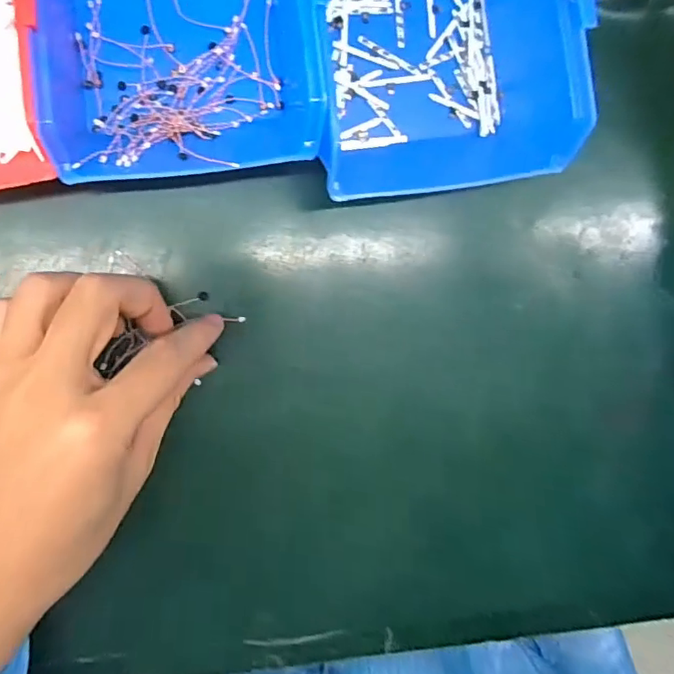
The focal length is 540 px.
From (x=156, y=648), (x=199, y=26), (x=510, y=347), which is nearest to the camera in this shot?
(x=199, y=26)

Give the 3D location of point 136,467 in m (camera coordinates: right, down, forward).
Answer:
(-0.086, 0.054, 0.228)

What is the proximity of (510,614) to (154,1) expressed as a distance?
385 millimetres

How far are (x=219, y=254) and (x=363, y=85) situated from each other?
0.123m

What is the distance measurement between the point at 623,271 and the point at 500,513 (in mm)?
155

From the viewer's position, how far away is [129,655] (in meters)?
0.296

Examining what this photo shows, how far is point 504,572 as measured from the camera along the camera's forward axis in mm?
347

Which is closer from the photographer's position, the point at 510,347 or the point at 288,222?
the point at 288,222

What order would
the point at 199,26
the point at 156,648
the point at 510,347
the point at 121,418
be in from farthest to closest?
the point at 510,347, the point at 156,648, the point at 199,26, the point at 121,418

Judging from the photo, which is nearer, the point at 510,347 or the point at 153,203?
the point at 153,203

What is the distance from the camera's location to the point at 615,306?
0.347 meters

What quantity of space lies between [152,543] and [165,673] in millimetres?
60

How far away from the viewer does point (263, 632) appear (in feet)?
1.027

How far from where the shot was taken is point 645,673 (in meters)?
0.695

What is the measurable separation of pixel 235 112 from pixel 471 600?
294mm

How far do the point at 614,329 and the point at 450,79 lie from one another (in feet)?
0.566

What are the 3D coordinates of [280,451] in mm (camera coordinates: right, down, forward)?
(-35, 62, 322)

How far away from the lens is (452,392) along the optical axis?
1.101 ft

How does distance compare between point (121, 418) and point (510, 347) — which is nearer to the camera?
point (121, 418)

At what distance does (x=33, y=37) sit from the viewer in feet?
0.612

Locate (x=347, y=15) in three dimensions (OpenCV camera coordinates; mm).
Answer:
(6, -178, 275)

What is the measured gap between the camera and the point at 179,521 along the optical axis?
0.312 m

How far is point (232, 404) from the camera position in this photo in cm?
31.4
